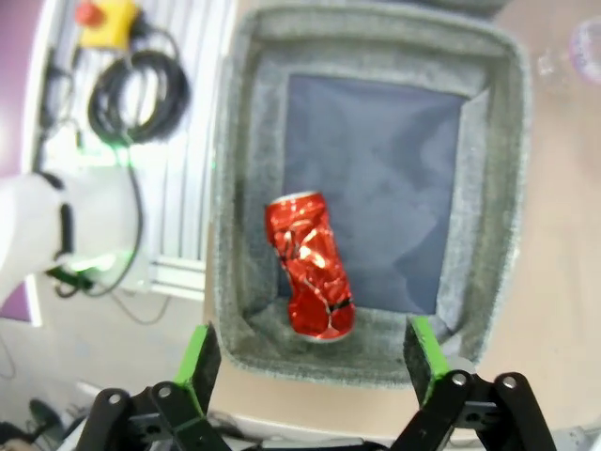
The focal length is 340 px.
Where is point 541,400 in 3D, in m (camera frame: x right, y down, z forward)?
(0.309, 0.217, 0.323)

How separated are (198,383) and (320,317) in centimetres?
18.1

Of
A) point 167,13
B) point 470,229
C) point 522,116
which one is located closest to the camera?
point 522,116

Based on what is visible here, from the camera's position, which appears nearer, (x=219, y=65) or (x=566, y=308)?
(x=566, y=308)

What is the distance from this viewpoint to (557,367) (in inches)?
12.38

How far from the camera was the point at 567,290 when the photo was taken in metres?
0.300

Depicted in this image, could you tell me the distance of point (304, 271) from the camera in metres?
0.273

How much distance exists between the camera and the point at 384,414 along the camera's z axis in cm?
34.2

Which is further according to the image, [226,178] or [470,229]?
[470,229]

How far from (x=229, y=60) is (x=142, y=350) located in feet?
4.851

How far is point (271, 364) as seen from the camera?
0.902 feet

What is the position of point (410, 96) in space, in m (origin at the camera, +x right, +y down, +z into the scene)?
(0.099, -0.123, 0.282)

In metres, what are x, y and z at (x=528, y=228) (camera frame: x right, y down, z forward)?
(0.232, -0.003, 0.296)

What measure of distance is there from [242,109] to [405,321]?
23.9cm

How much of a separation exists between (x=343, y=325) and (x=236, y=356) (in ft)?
0.309

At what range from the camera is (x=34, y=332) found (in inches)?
57.16

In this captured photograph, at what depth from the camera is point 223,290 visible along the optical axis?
0.859 ft

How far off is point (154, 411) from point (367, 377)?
0.699 ft

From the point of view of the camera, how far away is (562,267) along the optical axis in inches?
11.69

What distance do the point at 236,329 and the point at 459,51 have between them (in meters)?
0.301

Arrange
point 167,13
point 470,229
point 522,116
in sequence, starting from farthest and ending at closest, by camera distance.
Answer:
point 167,13
point 470,229
point 522,116

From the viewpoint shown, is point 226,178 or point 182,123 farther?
point 182,123

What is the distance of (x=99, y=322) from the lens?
137.1cm
